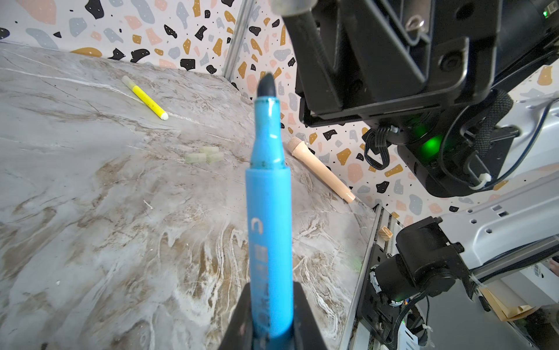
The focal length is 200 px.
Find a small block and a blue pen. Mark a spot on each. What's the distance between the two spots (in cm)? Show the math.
Small block: at (193, 157), depth ≈ 36.0 cm
Blue pen: at (268, 174), depth ≈ 5.8 cm
Gap in the image plane ≈ 15.6 cm
Depth gap = 36.0 - 5.8 = 30.2 cm
Total distance = √(gap in the image plane² + depth gap²) = √(15.6² + 30.2²) = 34.0 cm
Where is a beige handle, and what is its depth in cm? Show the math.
Pixel: (301, 153)
Opposite edges: (296, 146), (350, 202)
Size in pixels = √((350 - 296)² + (202 - 146)²) = 78 px
Physical size ≈ 20.6 cm
Distance = focal length × physical size / size in pixels = 200 × 20.6 / 78 = 52.8 cm
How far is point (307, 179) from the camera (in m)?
0.526
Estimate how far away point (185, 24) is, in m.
0.582
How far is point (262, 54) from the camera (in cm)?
71.6
